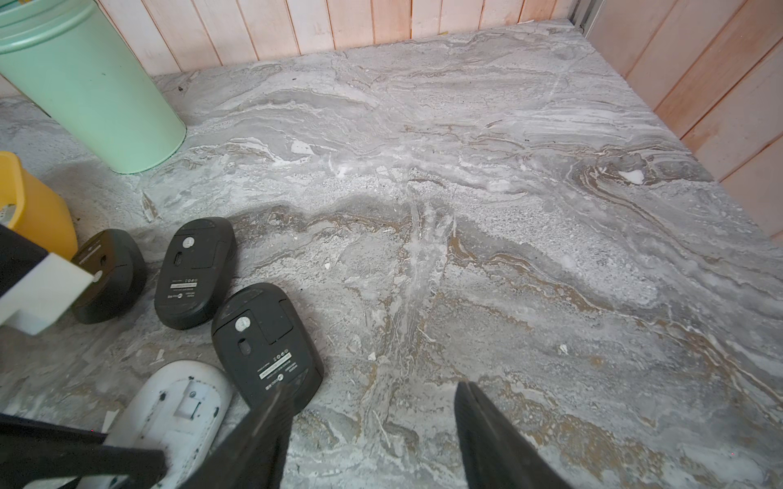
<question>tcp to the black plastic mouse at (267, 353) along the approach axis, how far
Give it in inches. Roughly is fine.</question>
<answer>3</answer>
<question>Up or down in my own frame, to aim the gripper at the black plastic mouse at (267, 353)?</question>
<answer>down</answer>
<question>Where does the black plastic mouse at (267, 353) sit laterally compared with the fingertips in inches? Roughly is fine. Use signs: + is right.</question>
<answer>-3</answer>
